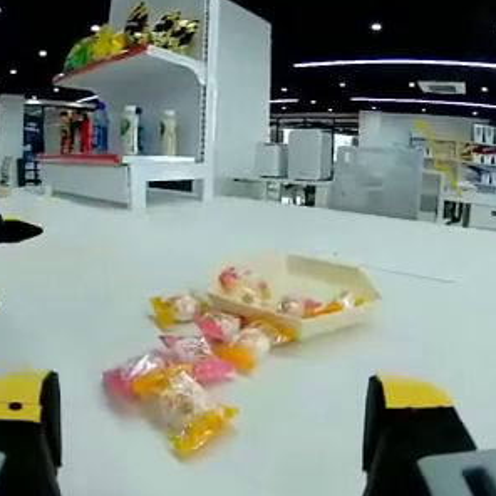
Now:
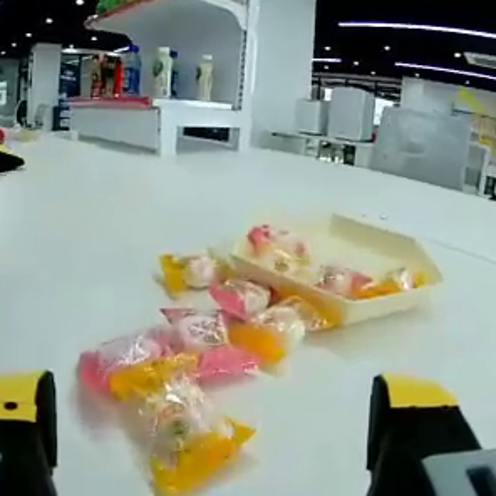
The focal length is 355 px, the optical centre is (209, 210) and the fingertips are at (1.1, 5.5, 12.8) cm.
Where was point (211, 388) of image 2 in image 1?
[205, 385]
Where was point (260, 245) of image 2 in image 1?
[229, 284]
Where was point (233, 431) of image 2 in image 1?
[223, 411]
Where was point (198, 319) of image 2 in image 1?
[188, 340]
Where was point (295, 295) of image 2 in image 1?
[260, 319]
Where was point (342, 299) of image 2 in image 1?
[297, 319]
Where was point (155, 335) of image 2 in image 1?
[158, 353]
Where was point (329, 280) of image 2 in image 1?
[285, 307]
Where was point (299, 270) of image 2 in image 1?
[262, 302]
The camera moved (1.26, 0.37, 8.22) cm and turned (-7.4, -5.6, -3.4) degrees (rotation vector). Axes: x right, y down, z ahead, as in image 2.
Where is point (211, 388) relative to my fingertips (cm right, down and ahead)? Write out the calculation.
In image 1: (205, 385)
Lens distortion: too large to triangulate
Depth by eye: about 18.6 cm
Right of the camera: about 0.1 cm
Down from the camera: about 10.3 cm
Offset = (right, down, depth) - fingertips = (0.1, 10.3, 18.6) - (1.1, 5.5, 12.8) = (-1.0, 4.8, 5.8) cm
Between the fingers? no
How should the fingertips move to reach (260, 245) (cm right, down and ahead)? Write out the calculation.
In image 1: (229, 284)
Lens distortion: small
Without the rotation = (229, 284) rotated by (7.4, 5.6, 3.4) degrees = (260, 240)
Parallax in y = 240 - 245 = -5 px, too small to triangulate
Depth by eye: about 33.2 cm
Right of the camera = (x - centre x) * depth / focal length = (260 - 209) * 33.2 / 355 = 4.8 cm
Down from the camera = (y - centre y) * depth / focal length = (245 - 210) * 33.2 / 355 = 3.3 cm
Offset = (right, down, depth) - fingertips = (4.8, 3.3, 33.2) - (1.1, 5.5, 12.8) = (3.7, -2.2, 20.4) cm
Between the fingers? no
